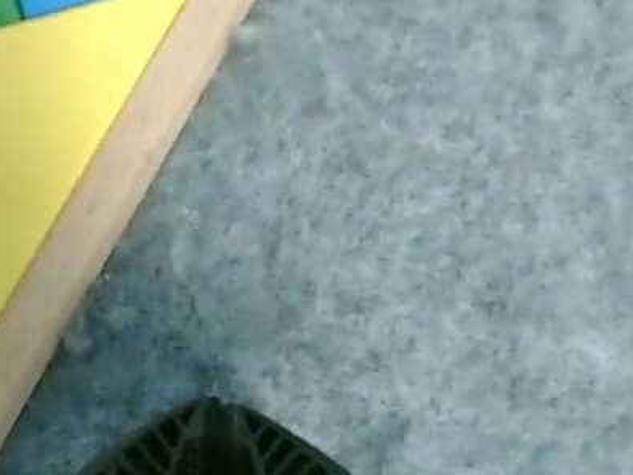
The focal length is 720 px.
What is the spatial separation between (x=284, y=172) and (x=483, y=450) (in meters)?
0.06

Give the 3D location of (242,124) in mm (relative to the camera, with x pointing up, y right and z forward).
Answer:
(22, -14, 143)

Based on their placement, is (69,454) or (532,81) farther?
(532,81)

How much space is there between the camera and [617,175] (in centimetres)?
14.6

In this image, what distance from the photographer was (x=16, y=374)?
0.12m

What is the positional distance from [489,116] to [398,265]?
35mm

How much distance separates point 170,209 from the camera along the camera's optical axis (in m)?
0.14

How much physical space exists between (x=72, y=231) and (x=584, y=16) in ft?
0.36

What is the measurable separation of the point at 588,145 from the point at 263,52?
0.07m

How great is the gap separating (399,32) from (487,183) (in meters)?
0.04

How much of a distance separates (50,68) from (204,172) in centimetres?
3.4

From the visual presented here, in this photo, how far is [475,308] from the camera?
0.14 metres

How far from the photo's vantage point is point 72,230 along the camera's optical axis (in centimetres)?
12.8

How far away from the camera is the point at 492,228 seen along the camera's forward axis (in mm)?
142

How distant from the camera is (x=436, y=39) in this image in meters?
0.15

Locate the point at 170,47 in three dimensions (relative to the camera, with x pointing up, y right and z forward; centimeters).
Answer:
(3.6, -2.7, 13.7)

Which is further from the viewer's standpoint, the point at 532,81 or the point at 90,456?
the point at 532,81

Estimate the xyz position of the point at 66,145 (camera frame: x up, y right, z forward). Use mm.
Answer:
(17, -45, 130)

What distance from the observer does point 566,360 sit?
138mm

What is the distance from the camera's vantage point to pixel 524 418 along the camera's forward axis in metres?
0.14

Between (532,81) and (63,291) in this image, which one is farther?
(532,81)
